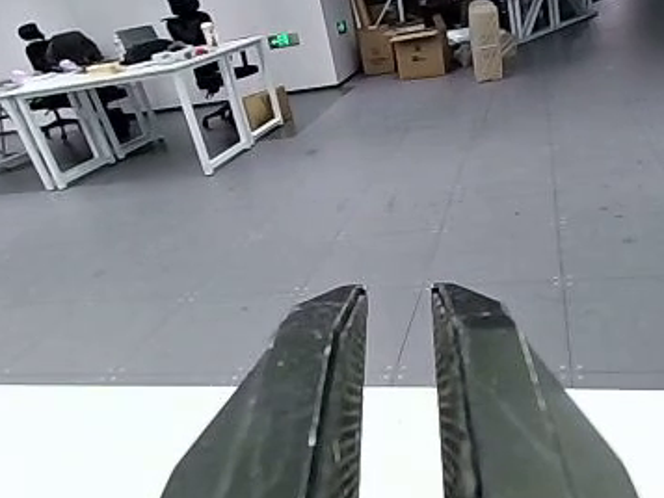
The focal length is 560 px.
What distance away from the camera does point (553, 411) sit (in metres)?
0.06

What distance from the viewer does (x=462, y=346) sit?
2.82 inches

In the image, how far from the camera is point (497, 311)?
0.08 meters

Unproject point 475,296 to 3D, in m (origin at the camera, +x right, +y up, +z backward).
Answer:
(0.022, -0.007, -0.083)

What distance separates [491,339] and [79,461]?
0.47 metres

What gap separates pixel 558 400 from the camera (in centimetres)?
6.3

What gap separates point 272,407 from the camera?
2.61 inches

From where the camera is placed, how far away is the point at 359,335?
0.281 feet

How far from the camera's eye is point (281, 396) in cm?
6.8

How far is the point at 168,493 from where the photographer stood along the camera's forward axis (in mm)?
61

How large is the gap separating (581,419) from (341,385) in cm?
2.9

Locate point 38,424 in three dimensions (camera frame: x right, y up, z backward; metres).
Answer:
(-0.250, -0.152, -0.520)

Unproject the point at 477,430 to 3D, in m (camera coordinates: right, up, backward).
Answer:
(0.016, -0.020, -0.060)

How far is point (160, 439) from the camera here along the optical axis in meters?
0.46
